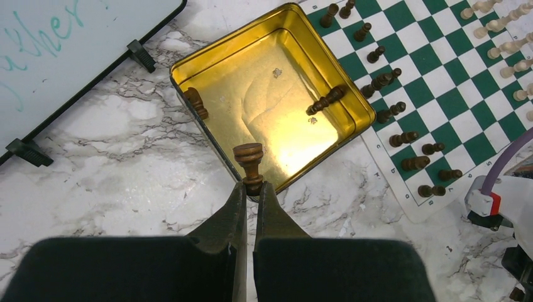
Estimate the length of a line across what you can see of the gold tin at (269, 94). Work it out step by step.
True size: about 17.4 cm
Opposite edges: (227, 35), (318, 163)
Size in the image = sqrt((318 - 227)^2 + (163 - 35)^2) = 157 px
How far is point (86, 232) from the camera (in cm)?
28.8
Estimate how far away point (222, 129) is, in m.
0.327
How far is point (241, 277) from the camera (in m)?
0.062
